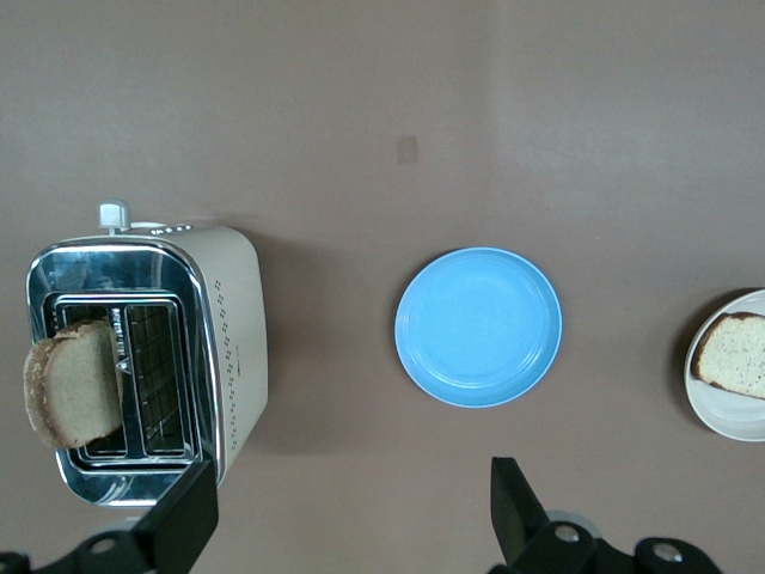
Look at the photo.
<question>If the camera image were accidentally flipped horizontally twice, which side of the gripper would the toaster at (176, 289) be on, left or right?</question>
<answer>left</answer>
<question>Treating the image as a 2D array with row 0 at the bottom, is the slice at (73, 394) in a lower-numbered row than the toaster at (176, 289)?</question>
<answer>yes</answer>
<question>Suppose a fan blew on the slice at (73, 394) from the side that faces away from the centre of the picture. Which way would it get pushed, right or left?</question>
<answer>right</answer>
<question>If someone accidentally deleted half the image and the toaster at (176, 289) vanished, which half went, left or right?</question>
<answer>left</answer>
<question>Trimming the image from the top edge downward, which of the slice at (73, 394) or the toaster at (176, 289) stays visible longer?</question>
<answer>the slice</answer>
